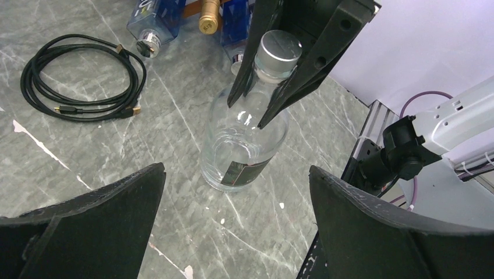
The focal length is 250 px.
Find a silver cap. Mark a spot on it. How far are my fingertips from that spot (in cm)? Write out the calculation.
Where the fingertips would meet: at (236, 170), depth ≈ 14.9 cm
Silver cap: at (278, 54), depth ≈ 18.8 cm
Forward = object depth - fingertip depth = 18.8 - 14.9 = 3.9 cm
Right of the fingertips ≈ 3.0 cm
Down from the fingertips ≈ -8.2 cm
Straight-line distance = √(forward² + right² + down²) = √(3.9² + 3.0² + (-8.2)²) = 9.6 cm
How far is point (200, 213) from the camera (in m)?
0.357
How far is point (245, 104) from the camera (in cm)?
24.2
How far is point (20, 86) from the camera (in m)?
0.349
